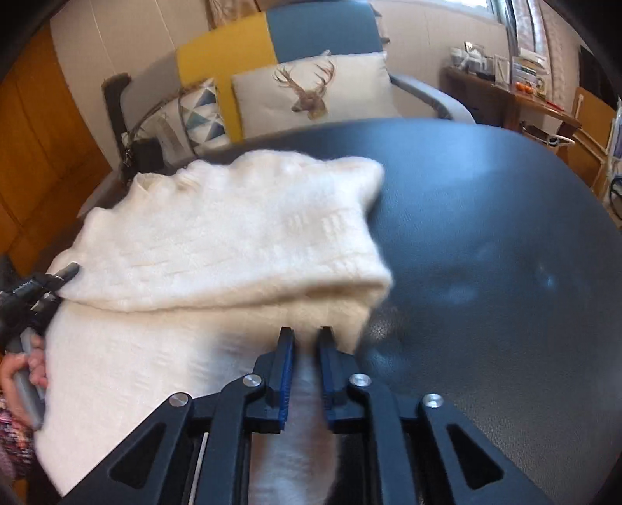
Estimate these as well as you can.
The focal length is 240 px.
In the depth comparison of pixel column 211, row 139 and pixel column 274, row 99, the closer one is pixel column 274, row 99.
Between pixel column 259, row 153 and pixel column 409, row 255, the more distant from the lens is pixel column 259, row 153.
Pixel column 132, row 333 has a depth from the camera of 0.135m.
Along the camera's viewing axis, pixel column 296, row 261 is 0.129m out.
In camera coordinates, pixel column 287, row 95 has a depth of 0.580m.
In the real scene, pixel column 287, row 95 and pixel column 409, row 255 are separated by 0.689m, point to point.
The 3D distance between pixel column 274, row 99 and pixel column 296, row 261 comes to 0.703m.
